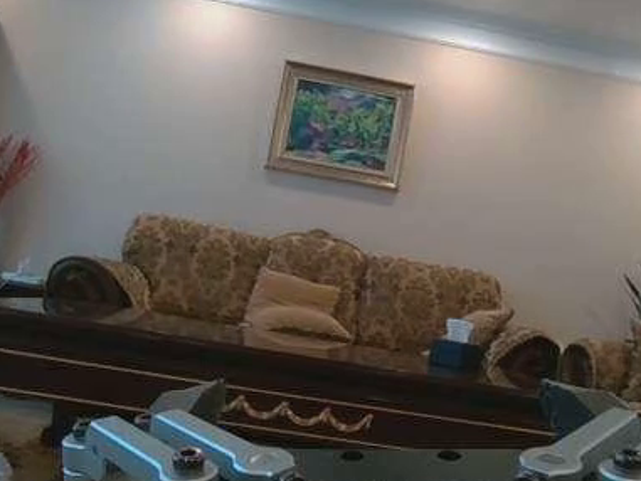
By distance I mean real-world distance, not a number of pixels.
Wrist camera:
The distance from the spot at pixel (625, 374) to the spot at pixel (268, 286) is 174cm.
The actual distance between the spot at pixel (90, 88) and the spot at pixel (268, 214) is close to 127cm.
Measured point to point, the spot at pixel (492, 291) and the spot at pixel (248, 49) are 201cm apart.
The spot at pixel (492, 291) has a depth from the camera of 357cm.
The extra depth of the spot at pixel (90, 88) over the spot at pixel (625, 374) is 134cm.
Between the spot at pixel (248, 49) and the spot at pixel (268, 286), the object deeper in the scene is the spot at pixel (248, 49).
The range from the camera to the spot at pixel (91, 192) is 383cm.
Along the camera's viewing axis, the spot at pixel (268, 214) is 387cm out.
